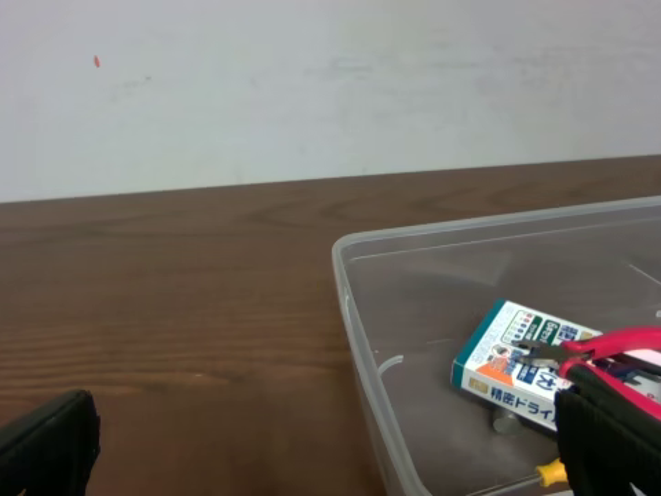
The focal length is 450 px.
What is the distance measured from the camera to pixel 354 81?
56.6 cm

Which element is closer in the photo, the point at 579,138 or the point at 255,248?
the point at 255,248

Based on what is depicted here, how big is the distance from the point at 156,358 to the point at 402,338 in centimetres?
19.0

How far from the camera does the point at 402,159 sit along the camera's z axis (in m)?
0.625

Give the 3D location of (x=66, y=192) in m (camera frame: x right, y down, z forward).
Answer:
(-0.356, -0.075, 0.610)

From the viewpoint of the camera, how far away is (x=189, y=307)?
0.398 m

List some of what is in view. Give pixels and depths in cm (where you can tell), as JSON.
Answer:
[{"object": "white wall", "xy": [313, 83], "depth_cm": 56.4}, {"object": "box", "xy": [518, 364], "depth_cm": 26.9}, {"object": "container", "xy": [360, 317]}]

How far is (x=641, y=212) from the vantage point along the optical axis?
1.060 ft

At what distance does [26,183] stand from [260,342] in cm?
45.5

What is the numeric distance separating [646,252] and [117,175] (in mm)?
604

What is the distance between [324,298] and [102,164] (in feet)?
1.267

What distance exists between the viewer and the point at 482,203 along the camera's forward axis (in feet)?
1.778

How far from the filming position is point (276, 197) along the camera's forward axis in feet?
1.916

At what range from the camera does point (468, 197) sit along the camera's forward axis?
1.833ft

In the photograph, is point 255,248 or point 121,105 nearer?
point 255,248

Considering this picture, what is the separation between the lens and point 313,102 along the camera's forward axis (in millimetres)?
577

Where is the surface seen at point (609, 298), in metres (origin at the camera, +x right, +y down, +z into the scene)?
(0.233, 0.042, 0.366)
